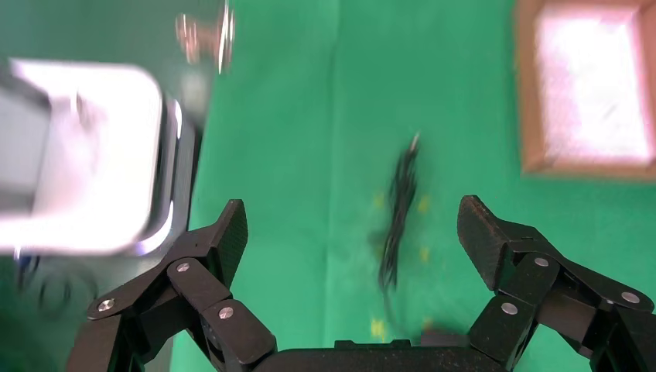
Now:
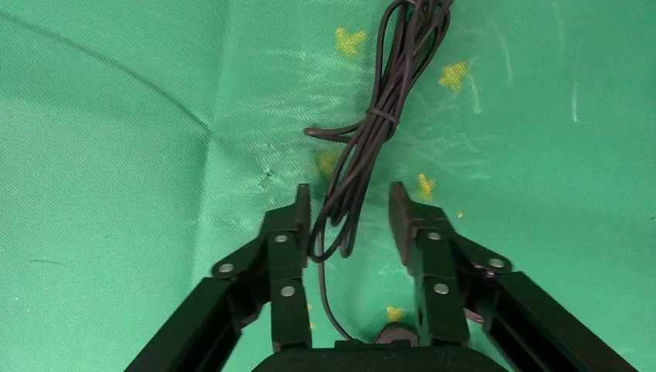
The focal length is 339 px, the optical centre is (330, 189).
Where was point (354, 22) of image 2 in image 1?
[380, 188]
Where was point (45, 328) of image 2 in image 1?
hidden
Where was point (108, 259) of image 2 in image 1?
[289, 309]
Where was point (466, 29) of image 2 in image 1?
[426, 182]
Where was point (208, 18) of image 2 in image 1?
[324, 197]
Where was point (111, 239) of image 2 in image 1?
[290, 299]
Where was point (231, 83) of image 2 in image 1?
[336, 220]
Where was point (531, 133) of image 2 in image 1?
hidden
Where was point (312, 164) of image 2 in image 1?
[374, 248]
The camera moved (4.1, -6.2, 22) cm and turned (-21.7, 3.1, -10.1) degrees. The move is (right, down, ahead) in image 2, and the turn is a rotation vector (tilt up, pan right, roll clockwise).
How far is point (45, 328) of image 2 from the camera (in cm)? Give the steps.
Same point in image 1: hidden, so can't triangulate
Depth by eye: about 18.2 cm
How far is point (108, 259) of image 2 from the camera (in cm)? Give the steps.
Same point in image 1: (289, 309)
Lens distortion: small
With the camera's turn undone = (289, 309) rotated by (21.7, -3.1, 10.1) degrees = (264, 167)
Disparity in x = 264 - 108 = 156 px
Pixels from centre = 264 - 330 = -66 px
Depth = (focal length * move right - pixels from centre * move ahead) / disparity = (339 * 4.1 - (-66) * 22) / 156 = (1389.9 - (-1452)) / 156 = 2841.9 / 156 = 18.2 cm
